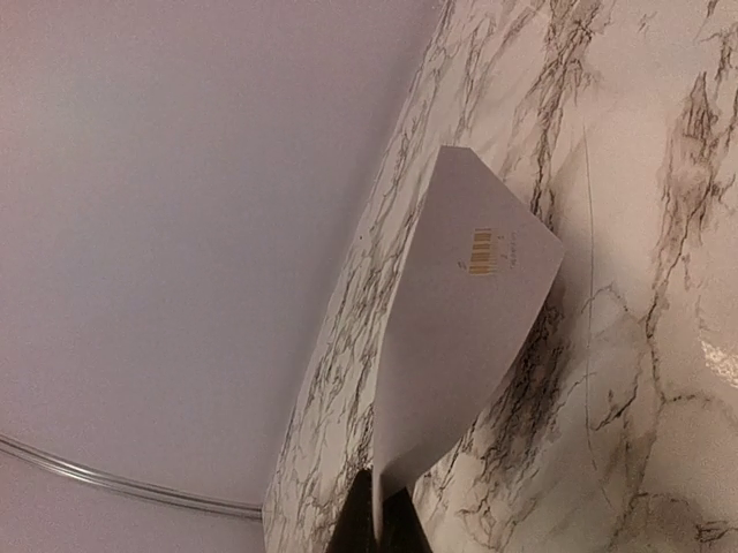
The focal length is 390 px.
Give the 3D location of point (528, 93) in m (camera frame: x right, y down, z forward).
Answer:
(0.120, -0.151, 0.267)

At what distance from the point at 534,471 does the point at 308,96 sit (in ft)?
1.929

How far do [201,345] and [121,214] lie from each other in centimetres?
26.5

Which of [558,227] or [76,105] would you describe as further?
[76,105]

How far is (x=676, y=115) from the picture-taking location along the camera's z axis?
0.465 ft

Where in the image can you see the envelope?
[462, 334]

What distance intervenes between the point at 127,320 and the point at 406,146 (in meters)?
0.547

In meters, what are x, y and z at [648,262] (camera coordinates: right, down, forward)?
(0.125, -0.010, 0.149)

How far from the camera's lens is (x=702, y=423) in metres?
0.105

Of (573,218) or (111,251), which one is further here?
(111,251)

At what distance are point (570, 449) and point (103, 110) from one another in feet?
2.367

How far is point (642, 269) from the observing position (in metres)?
0.152

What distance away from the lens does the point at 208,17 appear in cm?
48.2

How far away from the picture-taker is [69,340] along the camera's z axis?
1.859 feet

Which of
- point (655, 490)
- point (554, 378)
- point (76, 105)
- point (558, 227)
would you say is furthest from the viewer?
point (76, 105)

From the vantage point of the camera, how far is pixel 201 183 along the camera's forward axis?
22.16 inches

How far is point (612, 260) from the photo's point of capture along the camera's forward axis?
170 millimetres

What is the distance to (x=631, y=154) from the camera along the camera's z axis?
0.552ft

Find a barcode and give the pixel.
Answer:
[483,249]
